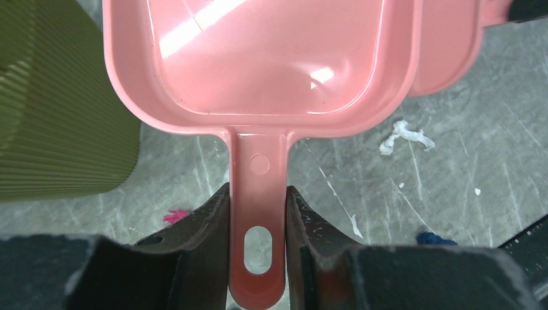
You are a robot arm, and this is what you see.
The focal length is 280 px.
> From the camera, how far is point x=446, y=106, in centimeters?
Roughly 39.8 cm
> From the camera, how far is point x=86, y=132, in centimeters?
Roughly 25.9 cm
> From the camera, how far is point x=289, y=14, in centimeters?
Roughly 13.8 cm
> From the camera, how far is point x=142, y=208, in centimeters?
Roughly 36.5 cm
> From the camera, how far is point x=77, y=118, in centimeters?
Roughly 24.2 cm
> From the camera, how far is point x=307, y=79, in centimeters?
Roughly 14.4 cm
